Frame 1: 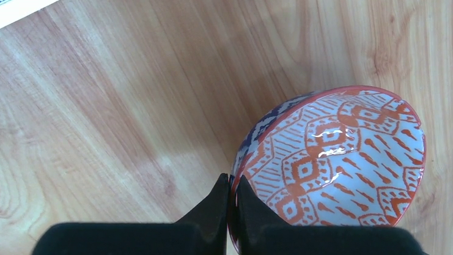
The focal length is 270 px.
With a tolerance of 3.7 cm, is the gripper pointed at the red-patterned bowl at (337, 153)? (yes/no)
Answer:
No
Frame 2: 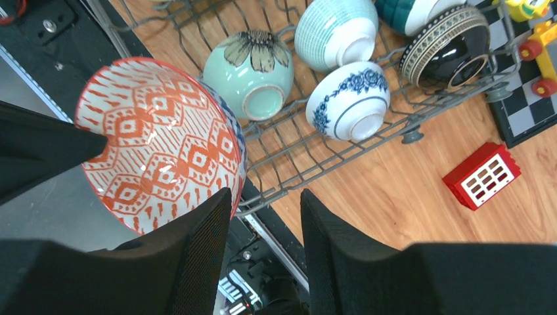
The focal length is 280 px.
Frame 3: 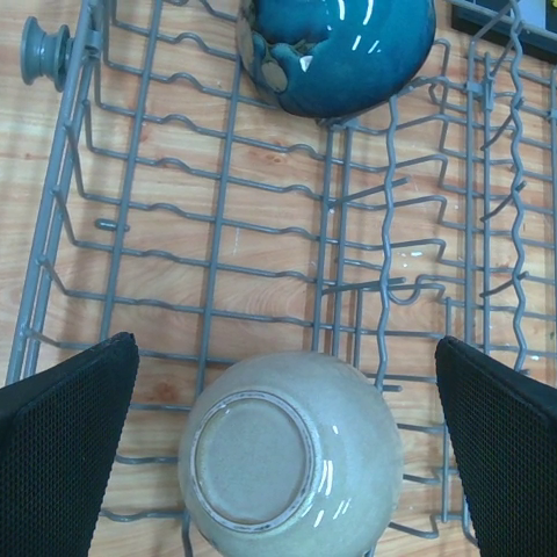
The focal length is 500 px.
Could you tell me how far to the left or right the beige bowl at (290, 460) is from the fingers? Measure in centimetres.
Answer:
Right: 0.3 cm
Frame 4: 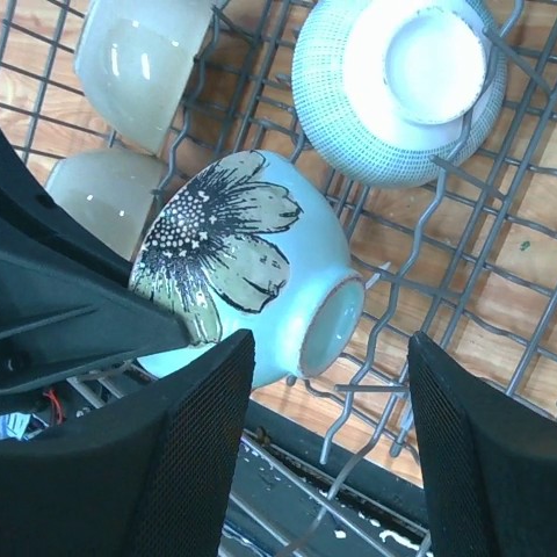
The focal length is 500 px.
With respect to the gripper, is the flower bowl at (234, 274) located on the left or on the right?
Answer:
Left
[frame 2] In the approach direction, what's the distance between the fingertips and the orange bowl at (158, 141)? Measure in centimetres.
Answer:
5.1 cm
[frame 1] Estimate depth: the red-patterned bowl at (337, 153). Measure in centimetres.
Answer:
17.2 cm
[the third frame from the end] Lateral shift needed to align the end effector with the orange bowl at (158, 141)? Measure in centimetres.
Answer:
Left: 7.5 cm
